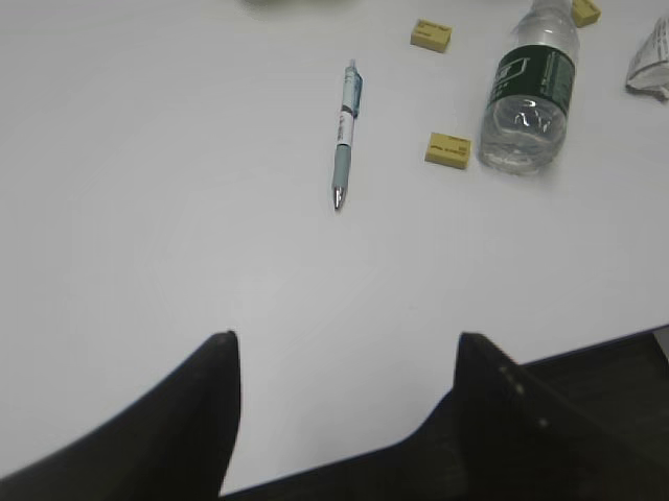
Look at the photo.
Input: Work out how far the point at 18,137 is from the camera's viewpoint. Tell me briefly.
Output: Its depth is about 16.2 in.
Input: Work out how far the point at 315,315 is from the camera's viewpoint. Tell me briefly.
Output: Its depth is about 13.7 in.
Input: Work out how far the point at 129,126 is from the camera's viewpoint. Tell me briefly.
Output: Its depth is about 16.5 in.
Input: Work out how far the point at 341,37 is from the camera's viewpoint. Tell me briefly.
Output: Its depth is about 18.5 in.
